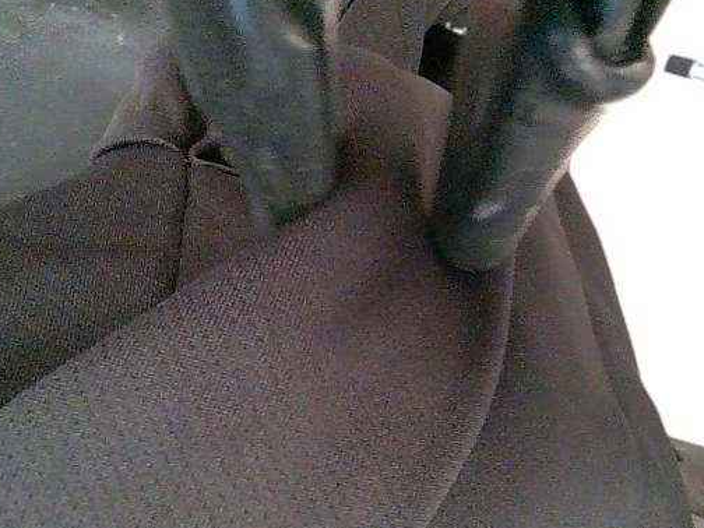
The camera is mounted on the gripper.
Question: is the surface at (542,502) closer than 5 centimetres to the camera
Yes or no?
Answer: no

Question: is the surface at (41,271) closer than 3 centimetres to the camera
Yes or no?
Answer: no

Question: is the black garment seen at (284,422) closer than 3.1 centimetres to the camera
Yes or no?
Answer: no

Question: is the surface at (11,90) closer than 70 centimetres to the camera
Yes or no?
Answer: yes

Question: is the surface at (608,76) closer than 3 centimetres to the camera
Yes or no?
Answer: no

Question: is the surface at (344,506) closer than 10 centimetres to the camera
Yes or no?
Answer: yes

